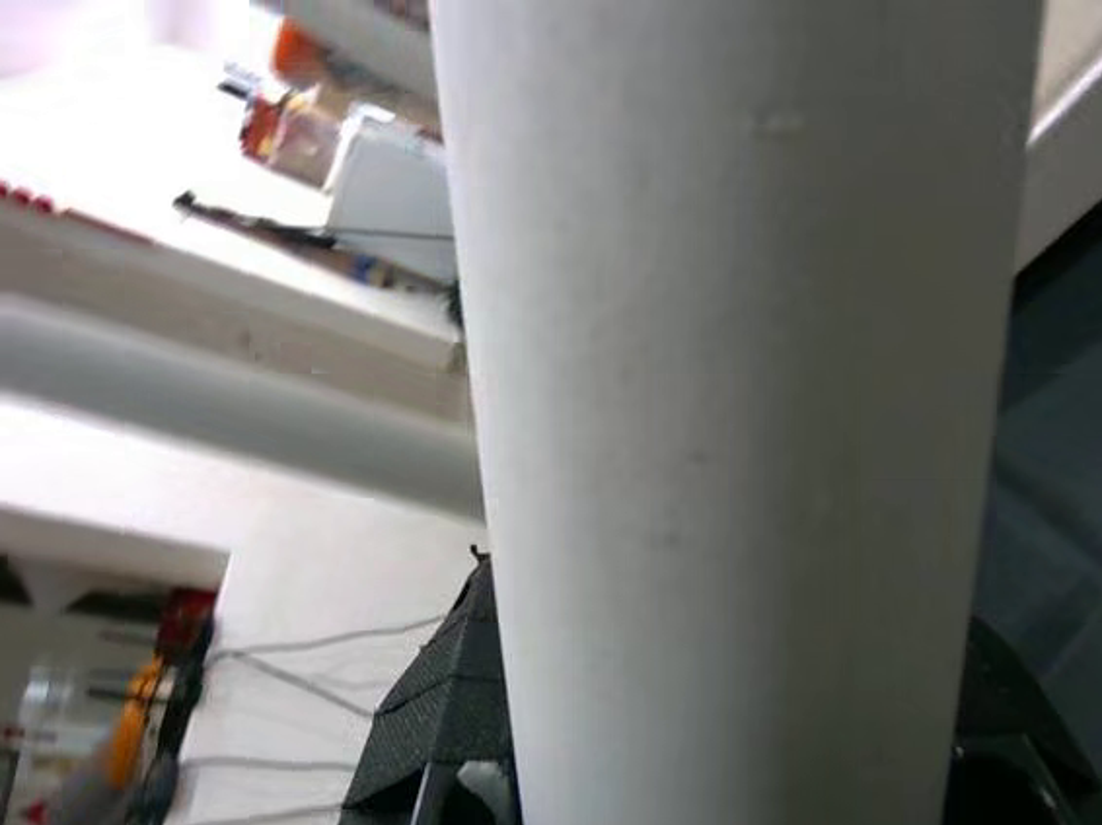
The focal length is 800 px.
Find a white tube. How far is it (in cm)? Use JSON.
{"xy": [736, 209], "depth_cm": 4.3}
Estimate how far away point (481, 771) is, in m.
0.06
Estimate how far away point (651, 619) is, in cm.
5.1
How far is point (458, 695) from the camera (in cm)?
6.6
